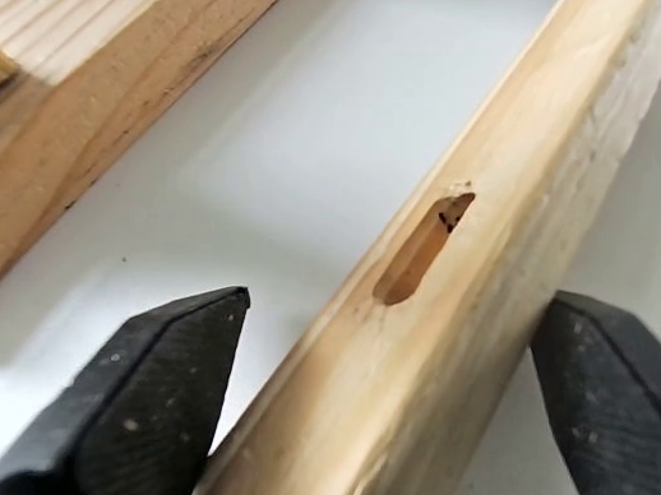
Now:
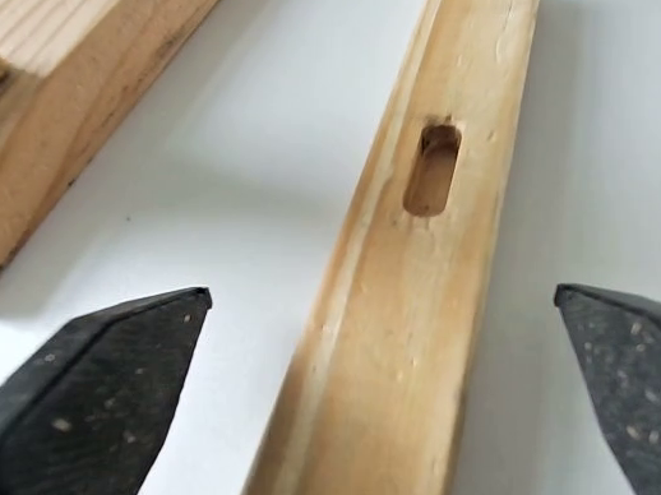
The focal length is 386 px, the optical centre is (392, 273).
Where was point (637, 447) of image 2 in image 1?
on the gripper
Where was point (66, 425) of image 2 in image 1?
on the gripper
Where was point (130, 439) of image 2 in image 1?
on the gripper
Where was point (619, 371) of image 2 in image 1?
on the gripper
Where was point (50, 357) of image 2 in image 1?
on the gripper
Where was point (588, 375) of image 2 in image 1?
on the gripper
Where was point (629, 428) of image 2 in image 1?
on the gripper
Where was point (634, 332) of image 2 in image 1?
on the gripper
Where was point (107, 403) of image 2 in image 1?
on the gripper
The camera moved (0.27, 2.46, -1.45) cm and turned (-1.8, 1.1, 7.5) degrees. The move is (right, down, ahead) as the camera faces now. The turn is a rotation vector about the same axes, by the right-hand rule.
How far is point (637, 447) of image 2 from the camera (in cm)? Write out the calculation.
In image 1: it moves with the camera, so can't triangulate
Depth by eye ~ 6.8 cm
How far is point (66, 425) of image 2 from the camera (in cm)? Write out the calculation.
In image 1: it moves with the camera, so can't triangulate
Depth by eye ~ 5.7 cm
